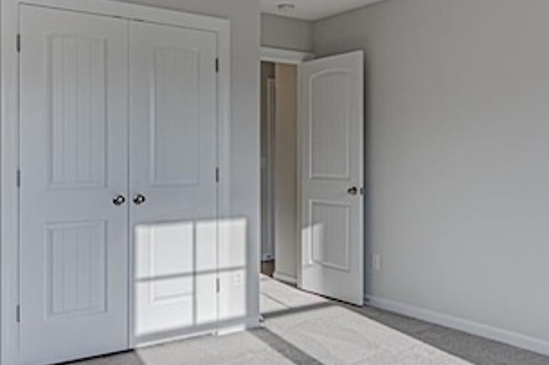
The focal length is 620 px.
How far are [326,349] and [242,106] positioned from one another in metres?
1.74

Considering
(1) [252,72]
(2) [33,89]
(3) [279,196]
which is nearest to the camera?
(2) [33,89]

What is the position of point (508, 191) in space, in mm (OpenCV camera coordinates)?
(1546, 58, 3977)

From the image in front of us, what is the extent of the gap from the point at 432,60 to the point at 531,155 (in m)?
1.09

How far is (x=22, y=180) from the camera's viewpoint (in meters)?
3.53

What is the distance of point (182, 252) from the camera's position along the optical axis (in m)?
4.12

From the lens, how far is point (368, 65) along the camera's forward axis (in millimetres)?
5070

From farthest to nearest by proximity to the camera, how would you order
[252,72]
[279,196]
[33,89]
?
[279,196], [252,72], [33,89]

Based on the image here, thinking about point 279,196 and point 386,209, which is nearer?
point 386,209

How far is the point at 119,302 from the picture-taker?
3897 millimetres

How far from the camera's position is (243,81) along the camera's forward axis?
4351 millimetres

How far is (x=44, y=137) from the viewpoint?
3.59m

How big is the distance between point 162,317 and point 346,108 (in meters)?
2.24

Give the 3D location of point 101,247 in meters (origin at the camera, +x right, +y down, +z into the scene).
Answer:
(-1.04, 0.39, 3.81)

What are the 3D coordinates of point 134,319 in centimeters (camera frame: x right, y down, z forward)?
(-87, 85, 396)

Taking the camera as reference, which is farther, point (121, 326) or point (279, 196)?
point (279, 196)

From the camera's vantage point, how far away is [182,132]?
4.09 meters

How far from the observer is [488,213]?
4113mm

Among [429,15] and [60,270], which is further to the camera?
[429,15]

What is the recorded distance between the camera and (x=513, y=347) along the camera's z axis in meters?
3.88

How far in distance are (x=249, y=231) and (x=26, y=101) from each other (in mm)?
1706

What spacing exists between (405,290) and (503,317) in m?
0.89

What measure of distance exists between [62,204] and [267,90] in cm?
433
